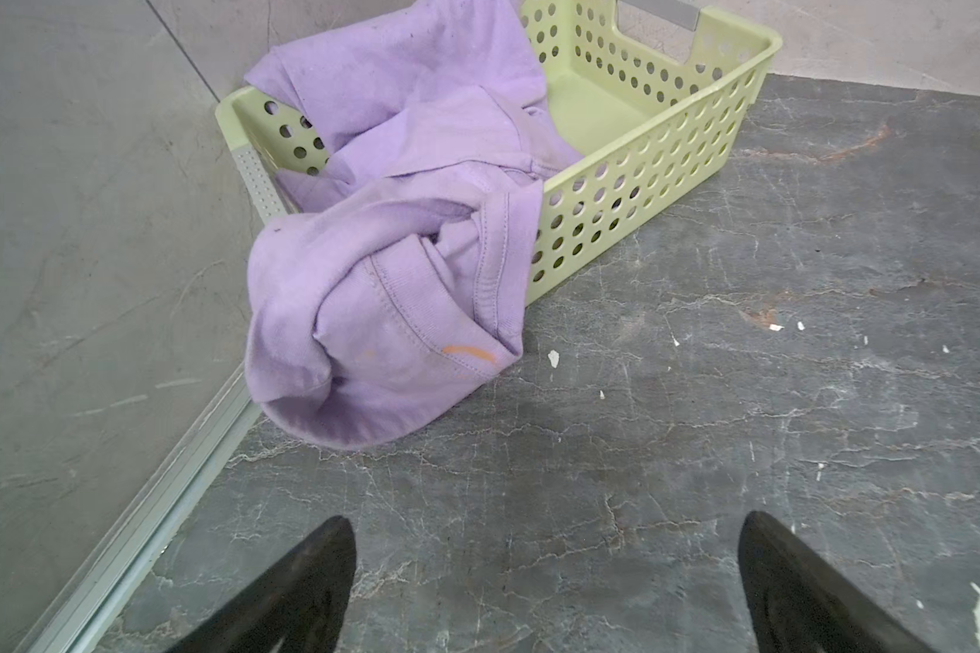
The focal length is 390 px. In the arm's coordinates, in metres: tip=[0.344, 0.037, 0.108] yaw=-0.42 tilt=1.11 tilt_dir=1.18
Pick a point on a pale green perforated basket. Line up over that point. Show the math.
Pale green perforated basket: at (686, 105)
Spot straight below the gripper: (560, 585)
Offset right in the image: about 0.076 m
Offset up in the image: about 0.192 m
Image right, in the arm's axes = (cos(yaw), sin(yaw)) = (cos(-0.42), sin(-0.42)) = (0.913, -0.408)
Image up, in the arm's axes = (-sin(yaw), cos(yaw)) = (0.408, 0.913)
Move = offset right * image right + offset up * image up = 0.076 * (0.913, -0.408) + 0.192 * (0.408, 0.913) = (0.148, 0.144) m
Goal = tip + move = (0.344, 0.037) + (0.148, 0.144) = (0.492, 0.181) m
Distance to move = sqrt(0.148^2 + 0.144^2) = 0.206 m
Lined up to begin with (within 0.02 m)? 0.206 >= 0.02, so no
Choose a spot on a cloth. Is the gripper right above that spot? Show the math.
Cloth: at (390, 277)
Spot straight below the gripper: (560, 585)
Offset right in the image: about -0.060 m
Offset up in the image: about 0.089 m
Image right, in the arm's axes = (cos(yaw), sin(yaw)) = (cos(-0.42), sin(-0.42)) = (0.913, -0.408)
Image up, in the arm's axes = (-sin(yaw), cos(yaw)) = (0.408, 0.913)
Move = offset right * image right + offset up * image up = -0.060 * (0.913, -0.408) + 0.089 * (0.408, 0.913) = (-0.018, 0.106) m
Goal = tip + move = (0.344, 0.037) + (-0.018, 0.106) = (0.326, 0.143) m
Distance to move = sqrt((-0.018)^2 + 0.106^2) = 0.108 m
Lined up (within 0.02 m)? 0.108 >= 0.02, so no
